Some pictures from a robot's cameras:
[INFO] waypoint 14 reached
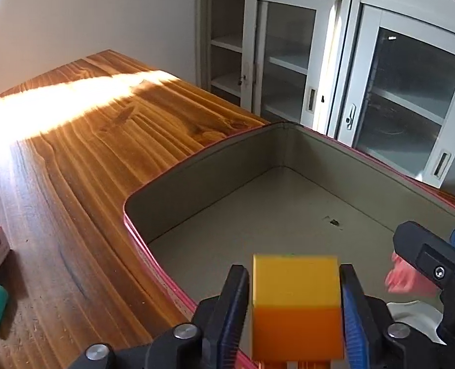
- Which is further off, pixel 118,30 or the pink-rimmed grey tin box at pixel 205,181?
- pixel 118,30
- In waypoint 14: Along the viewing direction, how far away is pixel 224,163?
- 25.5 cm
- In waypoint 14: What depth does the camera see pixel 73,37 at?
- 104.7 cm
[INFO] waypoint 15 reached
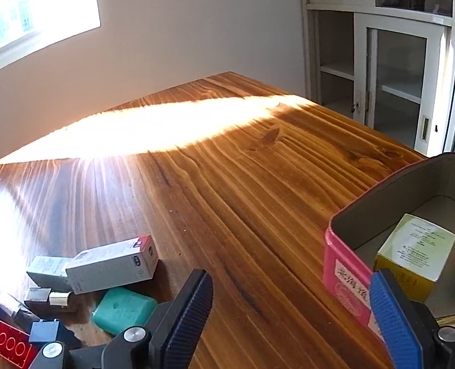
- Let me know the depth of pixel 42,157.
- 55.9 cm
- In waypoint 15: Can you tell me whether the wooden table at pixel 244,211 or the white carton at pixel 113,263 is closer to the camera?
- the white carton
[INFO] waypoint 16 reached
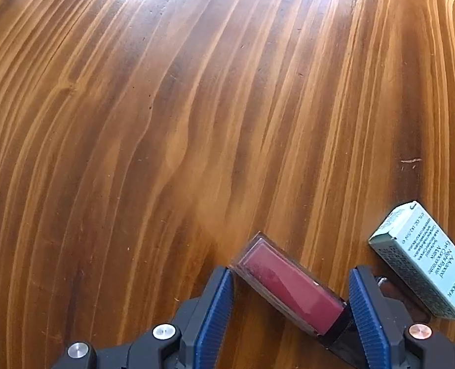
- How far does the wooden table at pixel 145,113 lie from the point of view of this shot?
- 15.0 cm
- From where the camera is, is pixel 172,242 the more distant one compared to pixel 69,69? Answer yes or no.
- no
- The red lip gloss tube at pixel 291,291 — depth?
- 11.1 cm
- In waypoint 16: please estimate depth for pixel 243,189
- 14.1 cm
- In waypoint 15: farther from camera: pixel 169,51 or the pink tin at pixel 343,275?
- pixel 169,51
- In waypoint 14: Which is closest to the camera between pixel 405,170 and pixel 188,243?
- pixel 188,243
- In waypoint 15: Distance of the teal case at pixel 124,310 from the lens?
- 20.7 cm
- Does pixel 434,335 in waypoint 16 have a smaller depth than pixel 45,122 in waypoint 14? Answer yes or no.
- yes
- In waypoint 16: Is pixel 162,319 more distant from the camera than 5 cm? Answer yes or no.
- yes
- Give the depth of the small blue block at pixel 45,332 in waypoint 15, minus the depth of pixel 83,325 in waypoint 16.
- 5.6 cm
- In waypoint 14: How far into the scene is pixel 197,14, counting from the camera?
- 135.2 cm
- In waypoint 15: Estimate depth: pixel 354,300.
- 17.3 cm
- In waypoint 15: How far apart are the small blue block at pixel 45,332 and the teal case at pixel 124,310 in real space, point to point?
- 7.0 cm
